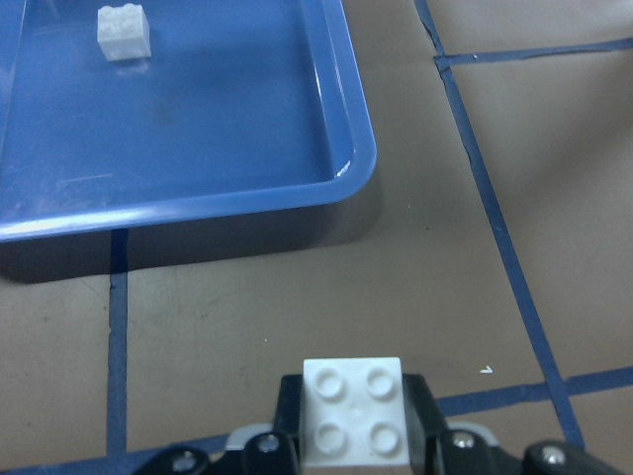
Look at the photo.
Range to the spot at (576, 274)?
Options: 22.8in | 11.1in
11.1in
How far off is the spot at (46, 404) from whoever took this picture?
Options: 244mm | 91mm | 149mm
244mm
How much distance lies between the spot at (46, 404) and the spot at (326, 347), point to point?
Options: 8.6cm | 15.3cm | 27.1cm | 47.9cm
15.3cm
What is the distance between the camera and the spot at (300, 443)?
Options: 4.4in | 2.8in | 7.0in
4.4in
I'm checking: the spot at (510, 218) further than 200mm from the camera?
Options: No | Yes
Yes
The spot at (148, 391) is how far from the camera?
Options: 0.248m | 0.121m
0.248m
